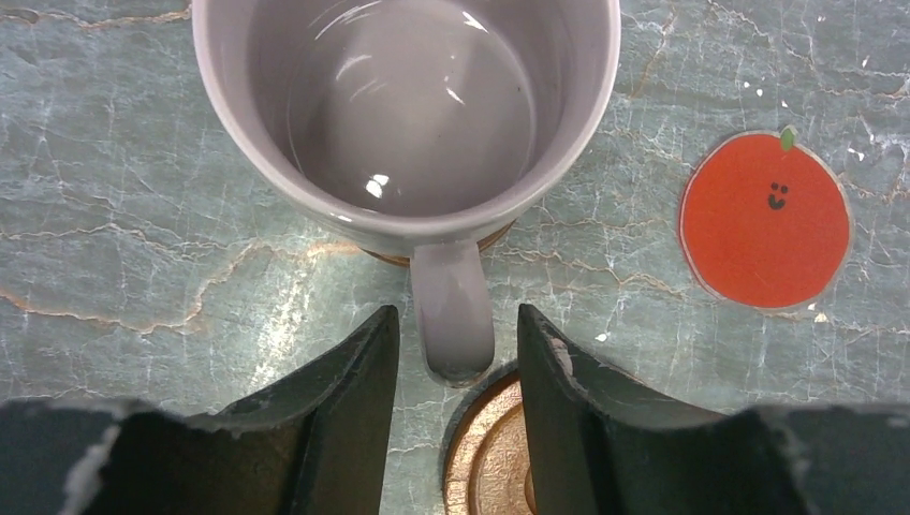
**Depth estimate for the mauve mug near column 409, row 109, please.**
17.3 cm

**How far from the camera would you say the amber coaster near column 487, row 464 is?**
19.3 cm

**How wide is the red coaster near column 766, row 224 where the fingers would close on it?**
8.1 cm

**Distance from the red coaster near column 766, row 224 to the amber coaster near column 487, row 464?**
16.6 cm

